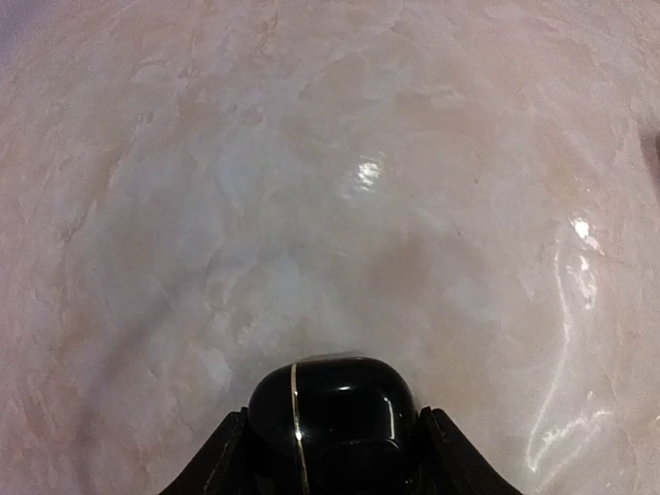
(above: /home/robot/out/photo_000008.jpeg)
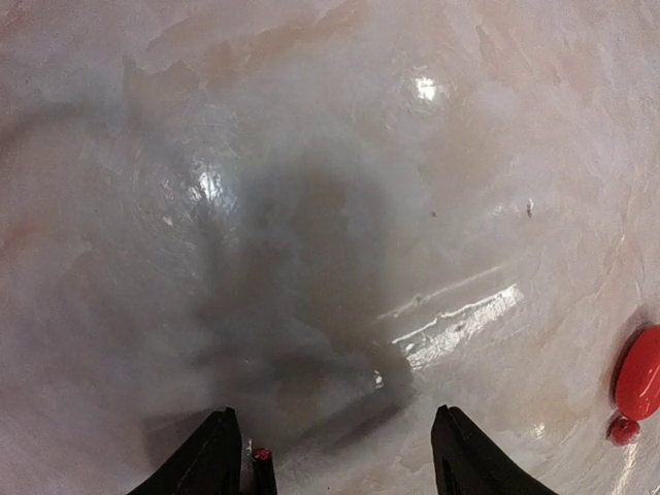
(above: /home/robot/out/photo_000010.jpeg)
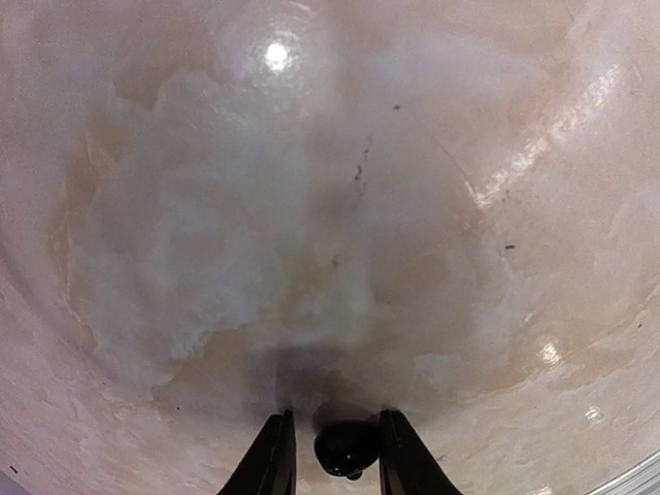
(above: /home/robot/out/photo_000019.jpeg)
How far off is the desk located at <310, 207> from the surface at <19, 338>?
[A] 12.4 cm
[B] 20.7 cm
A
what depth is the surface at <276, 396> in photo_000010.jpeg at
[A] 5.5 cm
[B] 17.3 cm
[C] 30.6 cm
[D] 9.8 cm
D
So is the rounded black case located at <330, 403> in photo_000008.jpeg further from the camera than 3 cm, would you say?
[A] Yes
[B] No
A
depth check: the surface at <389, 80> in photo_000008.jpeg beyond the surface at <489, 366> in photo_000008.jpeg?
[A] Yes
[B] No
A
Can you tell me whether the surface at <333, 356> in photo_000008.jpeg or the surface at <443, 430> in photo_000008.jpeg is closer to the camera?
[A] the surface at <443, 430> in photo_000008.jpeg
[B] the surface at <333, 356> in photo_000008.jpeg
A
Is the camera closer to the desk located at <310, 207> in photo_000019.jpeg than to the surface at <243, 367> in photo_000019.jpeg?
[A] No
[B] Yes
B
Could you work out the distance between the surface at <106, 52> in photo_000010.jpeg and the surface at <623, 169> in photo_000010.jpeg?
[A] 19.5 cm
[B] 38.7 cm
A
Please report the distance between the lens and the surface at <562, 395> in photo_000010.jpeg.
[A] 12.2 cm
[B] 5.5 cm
A
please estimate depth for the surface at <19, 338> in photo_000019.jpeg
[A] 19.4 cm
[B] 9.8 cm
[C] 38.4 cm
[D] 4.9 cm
B
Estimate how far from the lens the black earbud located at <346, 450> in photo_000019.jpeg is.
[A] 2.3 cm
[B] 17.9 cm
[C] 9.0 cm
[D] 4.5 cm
C
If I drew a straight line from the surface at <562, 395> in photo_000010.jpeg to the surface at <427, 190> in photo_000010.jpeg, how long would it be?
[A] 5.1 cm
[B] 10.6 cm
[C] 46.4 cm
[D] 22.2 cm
B
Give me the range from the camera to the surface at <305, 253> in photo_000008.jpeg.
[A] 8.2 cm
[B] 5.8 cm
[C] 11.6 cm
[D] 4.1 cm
C
